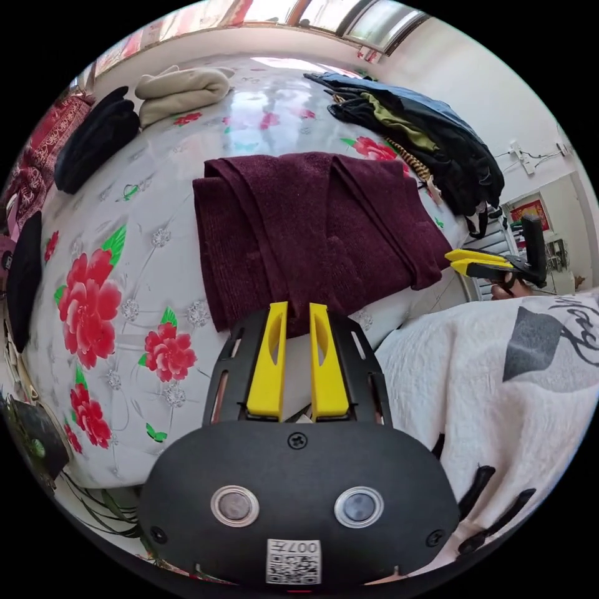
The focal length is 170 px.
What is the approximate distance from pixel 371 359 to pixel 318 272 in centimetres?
13.3

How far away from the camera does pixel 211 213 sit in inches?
6.98

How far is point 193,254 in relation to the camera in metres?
0.192

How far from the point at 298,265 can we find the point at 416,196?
33.2cm

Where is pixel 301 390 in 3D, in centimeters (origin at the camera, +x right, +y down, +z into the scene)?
(-0.1, 10.5, 20.1)

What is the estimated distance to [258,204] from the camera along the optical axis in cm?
18.2

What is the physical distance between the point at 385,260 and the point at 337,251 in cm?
7.7

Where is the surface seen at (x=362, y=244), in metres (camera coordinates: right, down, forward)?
(0.082, -0.082, 0.222)

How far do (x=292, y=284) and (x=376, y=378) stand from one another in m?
0.134

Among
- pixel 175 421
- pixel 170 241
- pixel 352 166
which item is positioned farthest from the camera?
pixel 352 166

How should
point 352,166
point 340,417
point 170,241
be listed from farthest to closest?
point 352,166
point 170,241
point 340,417

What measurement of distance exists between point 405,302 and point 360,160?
0.271m

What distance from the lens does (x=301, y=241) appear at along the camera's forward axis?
19.6cm

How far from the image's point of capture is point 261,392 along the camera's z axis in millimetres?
66

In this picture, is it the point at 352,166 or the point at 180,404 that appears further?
the point at 352,166

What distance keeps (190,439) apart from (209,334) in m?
0.160

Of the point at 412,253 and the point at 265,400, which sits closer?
the point at 265,400

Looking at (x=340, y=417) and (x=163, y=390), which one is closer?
(x=340, y=417)

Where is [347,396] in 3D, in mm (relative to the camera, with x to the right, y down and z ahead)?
(19, 38, 66)

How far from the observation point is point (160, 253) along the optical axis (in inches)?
7.03

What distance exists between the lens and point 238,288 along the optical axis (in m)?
0.177

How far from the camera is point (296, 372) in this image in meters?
0.202

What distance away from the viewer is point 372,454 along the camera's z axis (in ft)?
0.134
